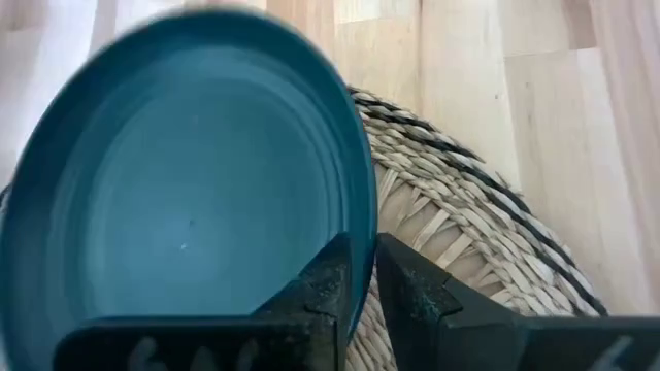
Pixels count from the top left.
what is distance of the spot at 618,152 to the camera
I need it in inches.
6.0 inches, roughly.
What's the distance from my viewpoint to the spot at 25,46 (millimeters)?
Estimated at 245 millimeters.
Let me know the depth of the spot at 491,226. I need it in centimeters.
About 15.3 centimeters from the camera.
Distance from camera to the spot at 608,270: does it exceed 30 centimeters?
No.
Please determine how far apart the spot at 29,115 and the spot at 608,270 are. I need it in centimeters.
They're about 35.1 centimeters apart.
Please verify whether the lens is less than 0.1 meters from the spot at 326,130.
No.
